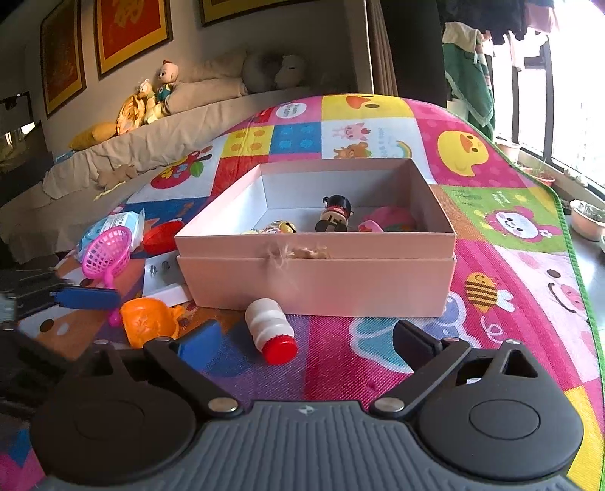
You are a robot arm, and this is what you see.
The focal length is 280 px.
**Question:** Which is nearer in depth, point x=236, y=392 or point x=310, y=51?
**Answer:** Point x=236, y=392.

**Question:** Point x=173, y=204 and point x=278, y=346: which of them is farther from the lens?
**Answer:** Point x=173, y=204.

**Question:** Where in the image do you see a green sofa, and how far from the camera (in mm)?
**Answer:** Green sofa not visible.

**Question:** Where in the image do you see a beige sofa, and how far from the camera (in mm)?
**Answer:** x=132, y=151, 1328 mm

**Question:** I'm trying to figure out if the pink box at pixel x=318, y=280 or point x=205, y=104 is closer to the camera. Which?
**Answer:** The pink box at pixel x=318, y=280.

